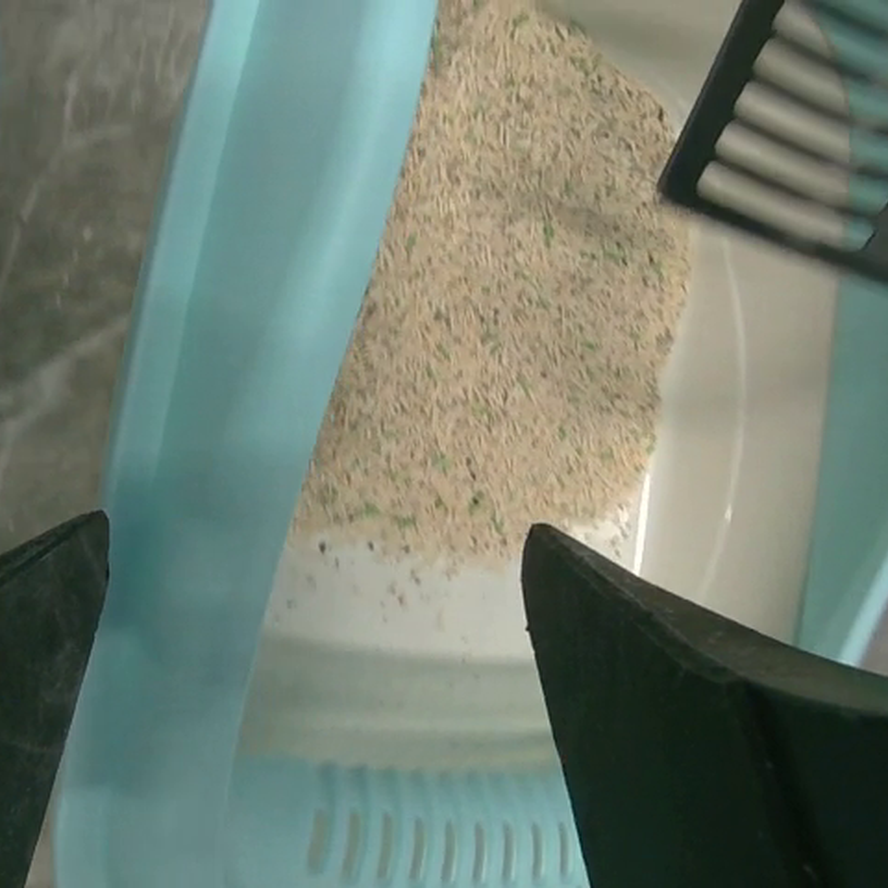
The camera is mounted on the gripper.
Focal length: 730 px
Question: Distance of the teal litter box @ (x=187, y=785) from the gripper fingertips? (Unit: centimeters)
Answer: 9.0

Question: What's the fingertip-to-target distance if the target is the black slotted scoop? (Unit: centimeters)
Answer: 17.8

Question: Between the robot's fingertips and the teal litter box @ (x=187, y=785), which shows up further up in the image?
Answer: the robot's fingertips

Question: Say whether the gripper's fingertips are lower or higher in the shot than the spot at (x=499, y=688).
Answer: higher

